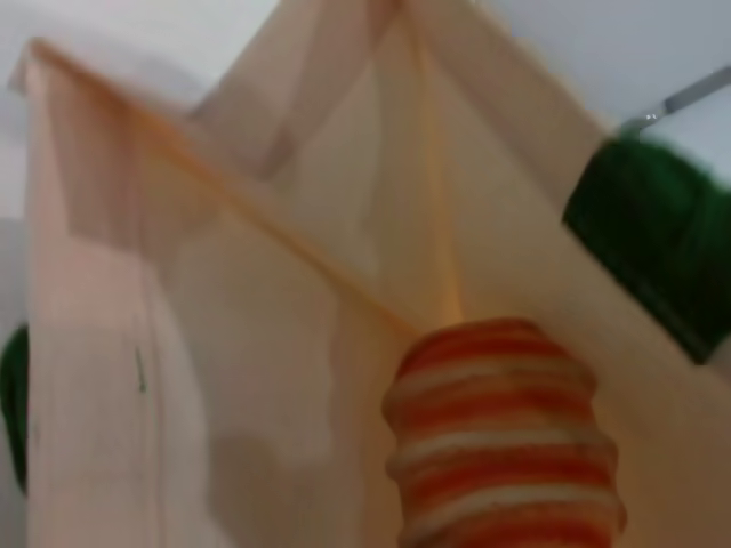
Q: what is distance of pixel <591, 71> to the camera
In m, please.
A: 0.629 metres
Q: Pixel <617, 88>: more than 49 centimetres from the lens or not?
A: yes
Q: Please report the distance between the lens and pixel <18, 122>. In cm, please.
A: 21.5 centimetres
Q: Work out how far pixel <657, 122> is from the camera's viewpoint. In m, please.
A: 0.664 metres
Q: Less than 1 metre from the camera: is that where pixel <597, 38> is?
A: yes
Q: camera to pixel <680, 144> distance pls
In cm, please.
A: 63.4 centimetres
